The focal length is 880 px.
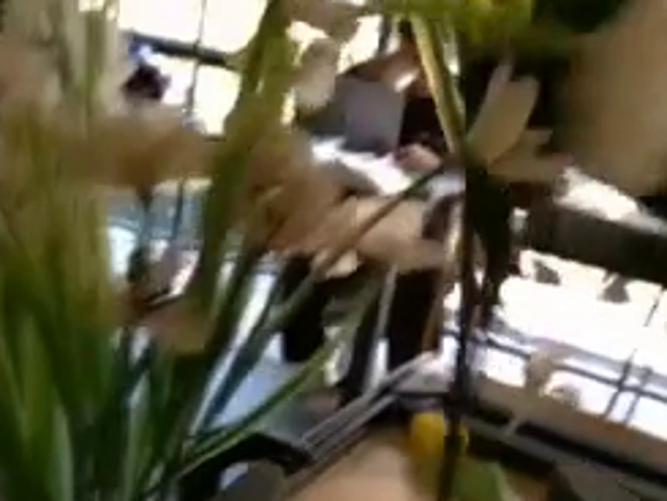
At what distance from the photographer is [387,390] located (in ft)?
2.305

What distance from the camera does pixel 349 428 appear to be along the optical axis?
640 millimetres

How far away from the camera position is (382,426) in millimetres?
673

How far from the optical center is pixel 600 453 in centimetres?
66.9

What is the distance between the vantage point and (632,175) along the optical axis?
0.725 ft

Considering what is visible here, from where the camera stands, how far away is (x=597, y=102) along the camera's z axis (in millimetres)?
218

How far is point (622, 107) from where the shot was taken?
217 millimetres

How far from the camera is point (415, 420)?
67.7 centimetres

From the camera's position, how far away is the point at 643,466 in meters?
0.656
